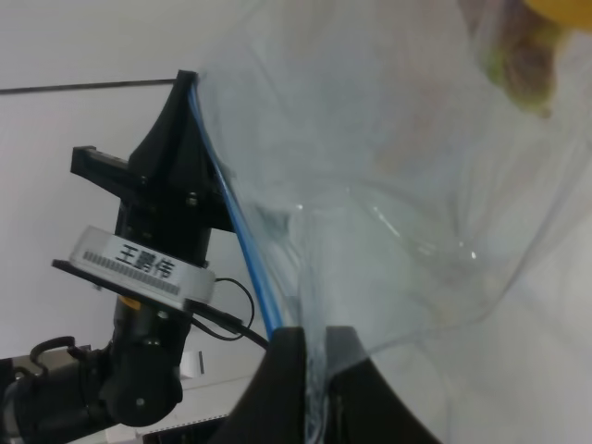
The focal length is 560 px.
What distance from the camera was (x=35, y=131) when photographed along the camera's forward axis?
51.7 centimetres

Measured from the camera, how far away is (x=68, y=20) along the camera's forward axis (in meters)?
0.48

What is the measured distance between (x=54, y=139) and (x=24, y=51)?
0.08 metres

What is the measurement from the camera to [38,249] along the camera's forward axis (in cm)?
55.5

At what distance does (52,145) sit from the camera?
1.718 ft

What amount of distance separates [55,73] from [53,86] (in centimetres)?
1.2

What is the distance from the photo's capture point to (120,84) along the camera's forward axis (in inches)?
20.59

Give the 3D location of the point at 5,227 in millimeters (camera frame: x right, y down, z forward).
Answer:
(-278, 4, 540)

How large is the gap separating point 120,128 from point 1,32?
0.402ft

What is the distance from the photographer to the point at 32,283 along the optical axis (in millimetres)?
568

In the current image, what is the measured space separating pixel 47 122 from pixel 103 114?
49 mm

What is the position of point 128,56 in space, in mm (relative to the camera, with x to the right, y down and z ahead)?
(-152, -149, 510)

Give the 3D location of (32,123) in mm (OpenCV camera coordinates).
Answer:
(-239, -90, 514)

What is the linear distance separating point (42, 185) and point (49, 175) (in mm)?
12

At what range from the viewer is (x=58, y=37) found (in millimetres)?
491

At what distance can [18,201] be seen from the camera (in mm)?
533

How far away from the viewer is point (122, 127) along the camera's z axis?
0.54 m
